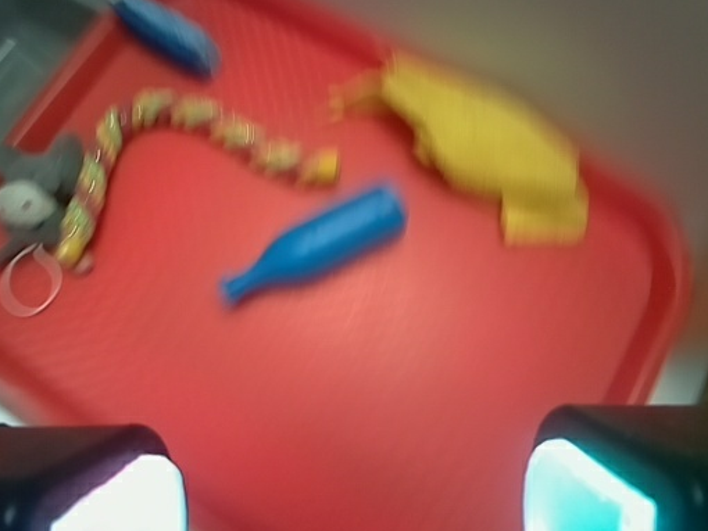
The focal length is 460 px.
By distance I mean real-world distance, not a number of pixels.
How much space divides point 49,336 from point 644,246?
0.376 m

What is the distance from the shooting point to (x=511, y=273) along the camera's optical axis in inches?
11.18

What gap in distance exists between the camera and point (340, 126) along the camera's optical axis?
29.8 centimetres

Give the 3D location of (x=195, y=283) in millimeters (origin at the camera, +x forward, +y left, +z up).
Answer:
(272, 96, -11)

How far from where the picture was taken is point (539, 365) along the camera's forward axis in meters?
0.273

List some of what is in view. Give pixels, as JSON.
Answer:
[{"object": "rope", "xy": [195, 111]}]

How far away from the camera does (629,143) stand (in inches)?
12.11

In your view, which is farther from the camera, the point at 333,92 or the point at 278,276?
the point at 333,92

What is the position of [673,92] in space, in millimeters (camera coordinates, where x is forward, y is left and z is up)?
(315, -224, 122)

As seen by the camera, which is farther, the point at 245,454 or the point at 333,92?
the point at 333,92

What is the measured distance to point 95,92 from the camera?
295 millimetres

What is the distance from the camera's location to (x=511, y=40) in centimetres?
32.0

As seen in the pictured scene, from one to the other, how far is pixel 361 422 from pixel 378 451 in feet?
0.062

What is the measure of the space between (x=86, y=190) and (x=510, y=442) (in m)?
0.291

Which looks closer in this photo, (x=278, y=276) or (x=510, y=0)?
(x=278, y=276)

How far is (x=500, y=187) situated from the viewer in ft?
0.941

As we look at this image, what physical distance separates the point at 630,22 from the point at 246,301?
32.9cm

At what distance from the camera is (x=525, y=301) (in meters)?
0.281
